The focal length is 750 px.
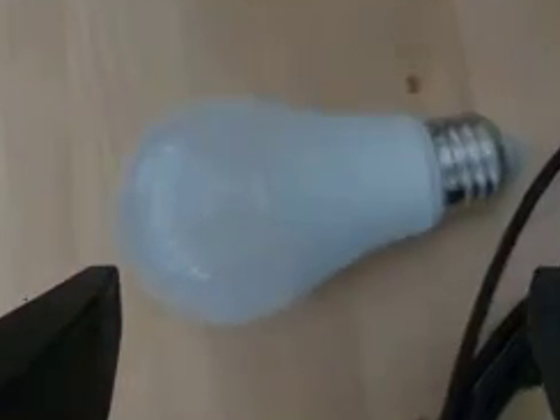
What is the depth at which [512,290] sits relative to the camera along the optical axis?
0.699 feet

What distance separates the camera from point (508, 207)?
8.51 inches

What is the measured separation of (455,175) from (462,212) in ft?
0.085

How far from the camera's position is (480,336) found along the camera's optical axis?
0.706ft

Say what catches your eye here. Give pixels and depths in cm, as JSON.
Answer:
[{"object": "lightbulb", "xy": [283, 205], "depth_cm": 19.8}]

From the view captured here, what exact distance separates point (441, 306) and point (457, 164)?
4.5cm

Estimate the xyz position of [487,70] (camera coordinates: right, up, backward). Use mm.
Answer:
(61, 41, -218)

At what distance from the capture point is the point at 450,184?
0.202 m

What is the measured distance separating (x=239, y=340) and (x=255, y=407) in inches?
0.81

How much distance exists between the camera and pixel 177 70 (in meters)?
0.244

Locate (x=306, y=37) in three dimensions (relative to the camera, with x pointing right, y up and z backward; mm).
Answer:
(8, 55, -233)

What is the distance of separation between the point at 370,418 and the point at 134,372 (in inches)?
3.05

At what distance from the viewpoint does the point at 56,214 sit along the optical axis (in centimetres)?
25.3

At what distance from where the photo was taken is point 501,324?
208mm

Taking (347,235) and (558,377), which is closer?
(558,377)

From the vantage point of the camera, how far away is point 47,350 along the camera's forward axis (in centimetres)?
7.8

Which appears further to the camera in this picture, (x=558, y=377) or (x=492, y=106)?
(x=492, y=106)
